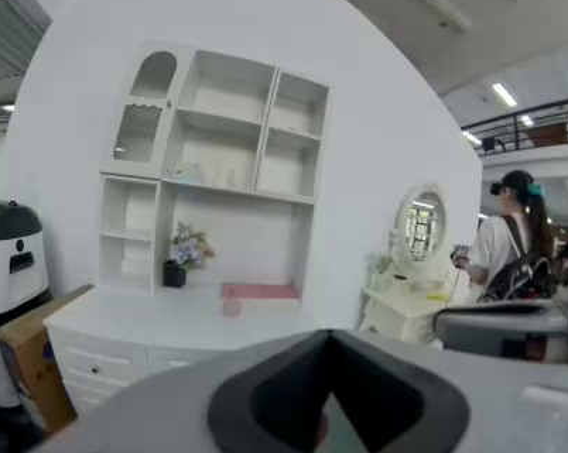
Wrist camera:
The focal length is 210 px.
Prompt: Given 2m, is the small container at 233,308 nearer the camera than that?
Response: yep

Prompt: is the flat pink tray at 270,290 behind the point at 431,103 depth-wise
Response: nope

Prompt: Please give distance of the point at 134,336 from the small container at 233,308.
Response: roughly 0.409m

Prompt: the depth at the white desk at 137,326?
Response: It's roughly 0.693m from the lens.

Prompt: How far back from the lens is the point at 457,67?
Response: Close to 1.681m.

